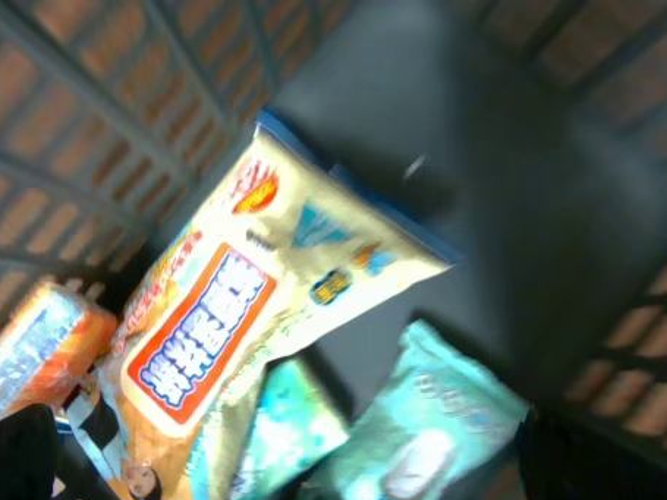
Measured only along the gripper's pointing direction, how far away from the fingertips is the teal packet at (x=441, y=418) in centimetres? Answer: 11.1 cm
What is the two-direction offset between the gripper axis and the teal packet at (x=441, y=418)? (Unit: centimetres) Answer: right: 8.1 cm, then down: 10.3 cm
